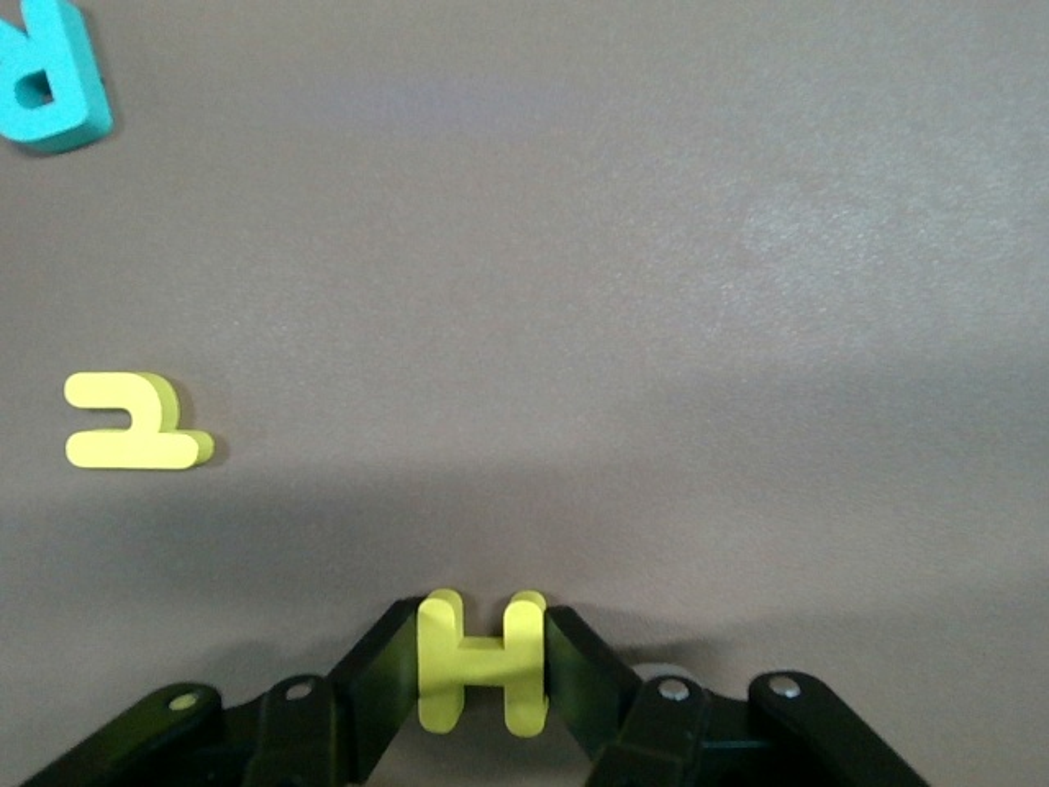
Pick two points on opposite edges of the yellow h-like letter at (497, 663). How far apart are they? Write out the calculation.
True span: about 2.8 cm
Edge pixels: (418, 663), (543, 663)
Span in pixels = 543 - 418 = 125 px
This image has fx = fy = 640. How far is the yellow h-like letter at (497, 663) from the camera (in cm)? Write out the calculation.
Distance from the camera = focal length * true span / span in pixels = 640 * 2.8 / 125 = 14.3 cm
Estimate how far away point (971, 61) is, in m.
0.141
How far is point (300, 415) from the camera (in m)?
0.157
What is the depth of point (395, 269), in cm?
15.4
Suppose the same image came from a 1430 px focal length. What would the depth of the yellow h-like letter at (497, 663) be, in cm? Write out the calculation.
Distance from the camera = focal length * true span / span in pixels = 1430 * 2.8 / 125 = 32.0 cm
